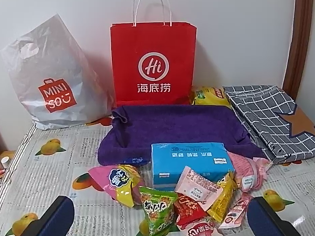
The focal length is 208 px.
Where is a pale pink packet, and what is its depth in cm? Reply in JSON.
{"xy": [198, 190], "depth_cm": 34.9}
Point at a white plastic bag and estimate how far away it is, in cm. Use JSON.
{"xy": [53, 83], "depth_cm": 47.7}
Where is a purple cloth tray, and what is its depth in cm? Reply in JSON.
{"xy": [178, 126], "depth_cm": 58.0}
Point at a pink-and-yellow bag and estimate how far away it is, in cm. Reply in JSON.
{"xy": [119, 180], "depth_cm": 34.6}
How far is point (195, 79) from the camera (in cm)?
70.8
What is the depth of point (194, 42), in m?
0.51
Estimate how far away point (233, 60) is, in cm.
68.3
